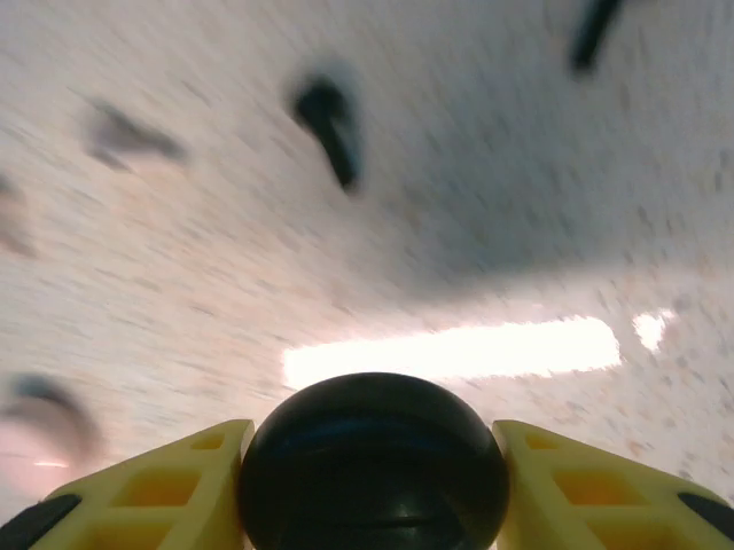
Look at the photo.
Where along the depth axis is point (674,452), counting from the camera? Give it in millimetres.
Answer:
137 millimetres.
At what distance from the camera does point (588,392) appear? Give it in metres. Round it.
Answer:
0.14 metres.
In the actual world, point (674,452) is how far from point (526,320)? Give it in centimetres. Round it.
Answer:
6 centimetres.
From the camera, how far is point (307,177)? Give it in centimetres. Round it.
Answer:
14 centimetres.
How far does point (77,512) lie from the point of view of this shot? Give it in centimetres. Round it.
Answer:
6 centimetres.
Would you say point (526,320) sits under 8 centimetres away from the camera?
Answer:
Nope.
